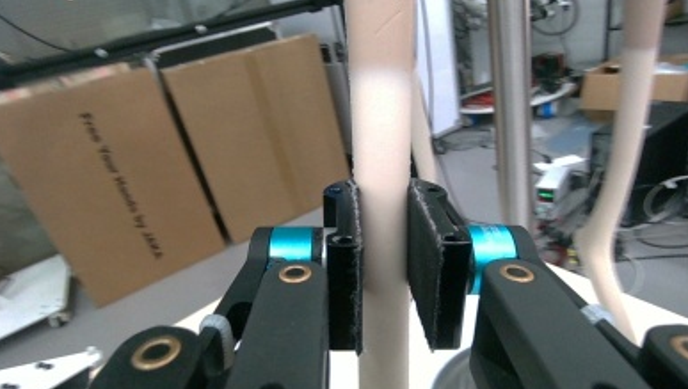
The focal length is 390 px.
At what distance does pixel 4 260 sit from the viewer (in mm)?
2125

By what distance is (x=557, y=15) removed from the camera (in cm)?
283.2

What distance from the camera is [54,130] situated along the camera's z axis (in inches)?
57.77

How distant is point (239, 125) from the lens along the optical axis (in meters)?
1.823

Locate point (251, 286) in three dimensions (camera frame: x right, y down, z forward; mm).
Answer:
(-18, 18, 75)

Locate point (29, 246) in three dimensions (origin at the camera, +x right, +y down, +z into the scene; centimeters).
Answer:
(-179.5, 29.5, 217.4)

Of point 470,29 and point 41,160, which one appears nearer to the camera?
point 41,160

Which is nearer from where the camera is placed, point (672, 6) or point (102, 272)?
point (102, 272)

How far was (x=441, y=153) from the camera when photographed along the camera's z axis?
96.65 inches

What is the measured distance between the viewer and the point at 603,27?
2635 mm

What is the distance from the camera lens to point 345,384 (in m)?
0.370

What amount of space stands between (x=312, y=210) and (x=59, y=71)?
4.598 feet

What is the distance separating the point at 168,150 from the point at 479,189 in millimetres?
1505

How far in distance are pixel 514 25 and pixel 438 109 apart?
2355 millimetres

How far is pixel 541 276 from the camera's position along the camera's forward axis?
0.222 feet

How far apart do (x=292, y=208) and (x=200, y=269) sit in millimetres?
556

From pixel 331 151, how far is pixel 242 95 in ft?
1.851

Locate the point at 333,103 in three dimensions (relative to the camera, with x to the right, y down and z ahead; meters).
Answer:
(-0.056, -0.480, 2.053)

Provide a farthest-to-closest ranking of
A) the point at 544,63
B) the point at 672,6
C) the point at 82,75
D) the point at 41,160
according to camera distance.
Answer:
1. the point at 544,63
2. the point at 672,6
3. the point at 82,75
4. the point at 41,160

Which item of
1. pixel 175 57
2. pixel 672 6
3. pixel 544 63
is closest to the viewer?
pixel 175 57

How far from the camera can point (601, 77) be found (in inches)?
86.96

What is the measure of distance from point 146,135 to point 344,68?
1056 millimetres

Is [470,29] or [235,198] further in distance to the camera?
[470,29]
